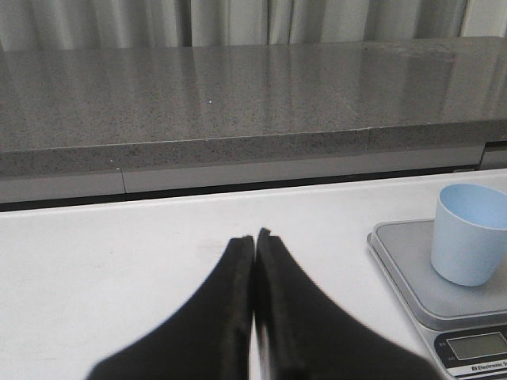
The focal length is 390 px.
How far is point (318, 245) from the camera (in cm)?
50.0
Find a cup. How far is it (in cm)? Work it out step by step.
Location: (469, 247)
Endpoints: (465, 285), (476, 184)
Span in pixels = sqrt((476 - 465)**2 + (285 - 184)**2) = 102 px
True span ~ 10.1 cm
Depth = focal length * true span / span in pixels = 390 * 10.1 / 102 = 38.6 cm
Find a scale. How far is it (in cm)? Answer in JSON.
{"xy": [460, 321], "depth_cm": 35.9}
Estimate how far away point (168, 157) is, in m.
0.561
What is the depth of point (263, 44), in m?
1.106
